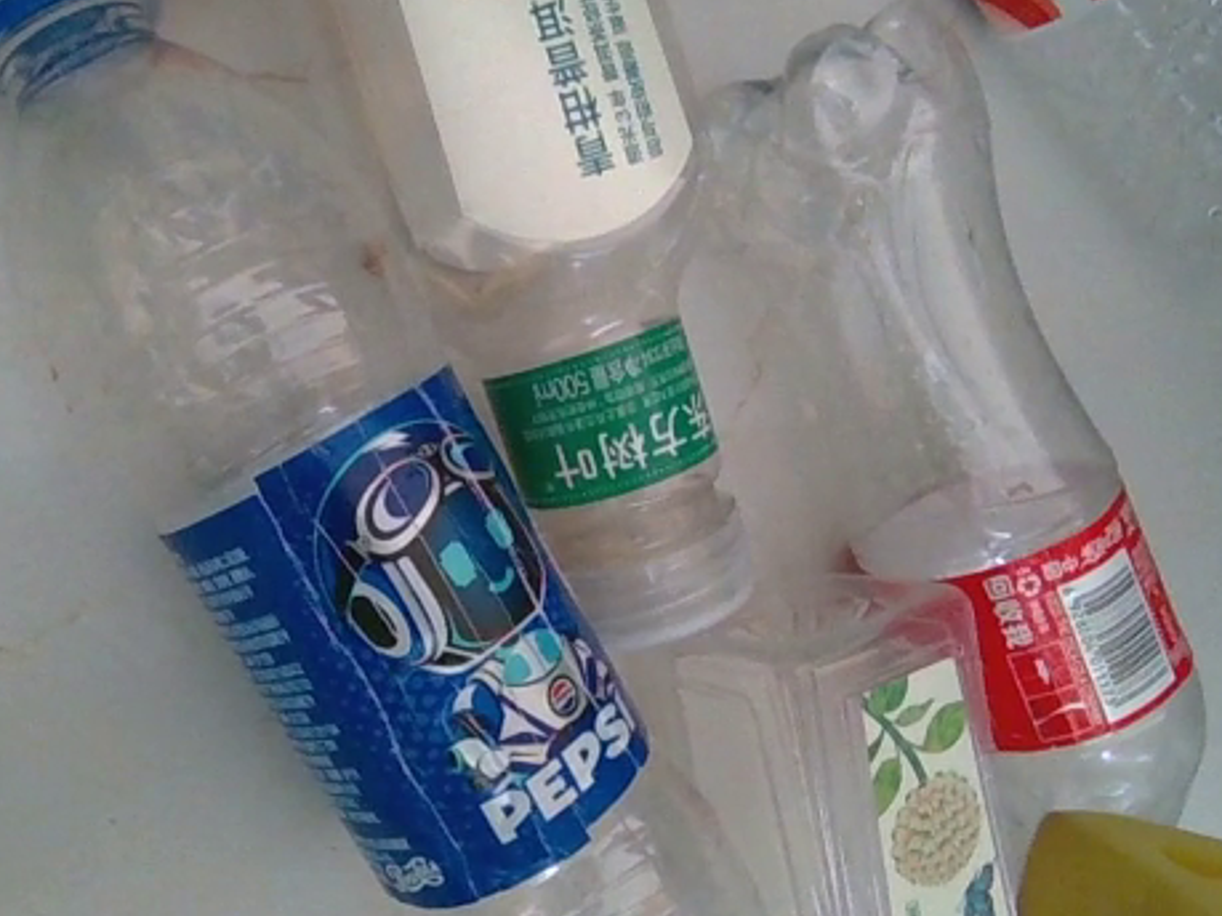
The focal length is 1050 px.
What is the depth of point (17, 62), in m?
0.161
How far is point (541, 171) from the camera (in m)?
0.172
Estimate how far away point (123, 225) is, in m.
0.154
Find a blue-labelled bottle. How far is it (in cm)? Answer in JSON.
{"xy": [198, 251], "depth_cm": 15.7}
